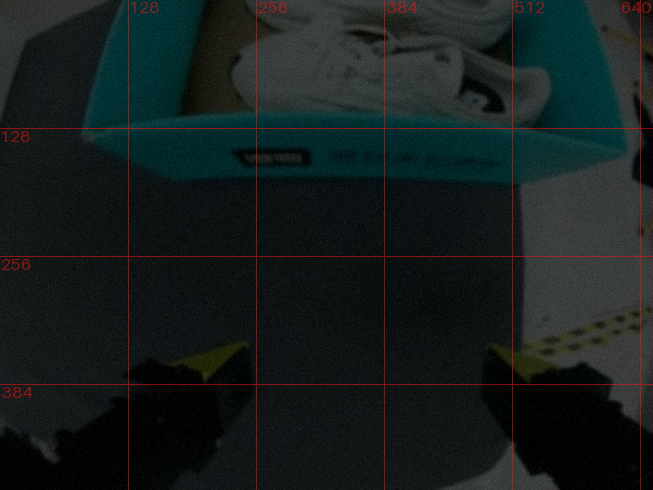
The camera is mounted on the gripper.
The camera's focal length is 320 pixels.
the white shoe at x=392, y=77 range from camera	8.3 inches
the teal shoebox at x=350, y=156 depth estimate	9.4 inches
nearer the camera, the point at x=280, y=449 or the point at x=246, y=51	the point at x=246, y=51
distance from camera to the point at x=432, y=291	12.6 inches
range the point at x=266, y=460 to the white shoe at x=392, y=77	16.2 inches
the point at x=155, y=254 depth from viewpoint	12.5 inches
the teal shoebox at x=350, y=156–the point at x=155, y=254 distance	9.1 inches
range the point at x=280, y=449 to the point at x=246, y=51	16.5 inches
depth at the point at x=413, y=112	9.3 inches
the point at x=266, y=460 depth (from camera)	12.7 inches
